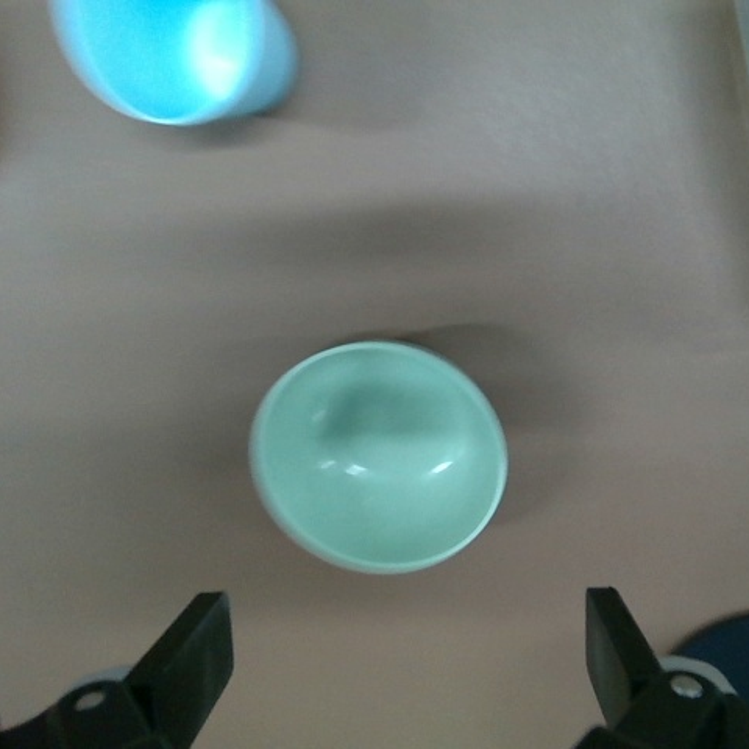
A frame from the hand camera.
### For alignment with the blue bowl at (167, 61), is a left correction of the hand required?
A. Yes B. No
A

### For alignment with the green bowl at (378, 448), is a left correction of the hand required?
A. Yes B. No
A

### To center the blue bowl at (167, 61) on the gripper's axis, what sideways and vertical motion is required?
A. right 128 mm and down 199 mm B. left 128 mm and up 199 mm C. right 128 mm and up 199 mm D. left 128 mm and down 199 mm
B

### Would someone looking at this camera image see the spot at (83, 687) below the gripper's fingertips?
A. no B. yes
B

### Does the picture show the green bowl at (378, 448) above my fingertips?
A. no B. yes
B

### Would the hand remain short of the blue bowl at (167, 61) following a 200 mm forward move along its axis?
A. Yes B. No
B

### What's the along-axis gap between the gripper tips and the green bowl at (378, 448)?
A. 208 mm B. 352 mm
A

